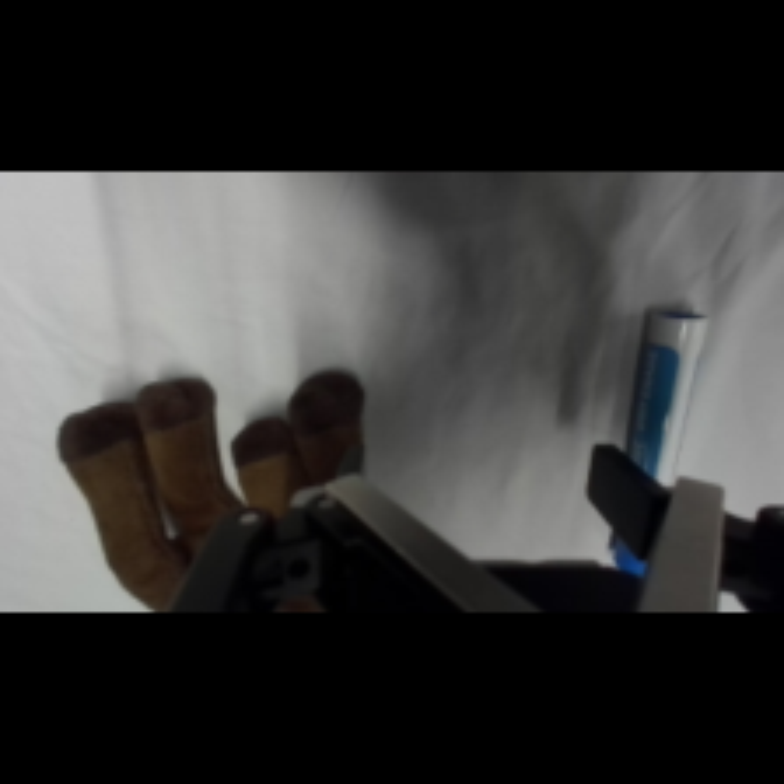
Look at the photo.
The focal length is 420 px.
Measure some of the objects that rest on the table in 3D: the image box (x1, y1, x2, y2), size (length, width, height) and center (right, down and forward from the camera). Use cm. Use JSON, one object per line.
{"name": "brown sock", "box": [60, 402, 189, 609], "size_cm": [8.8, 2.8, 4.3], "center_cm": [-11.1, 4.6, 19.4]}
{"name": "brown sock", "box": [287, 371, 364, 483], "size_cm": [4.3, 3.0, 2.2], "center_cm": [-2.6, 1.4, 18.8]}

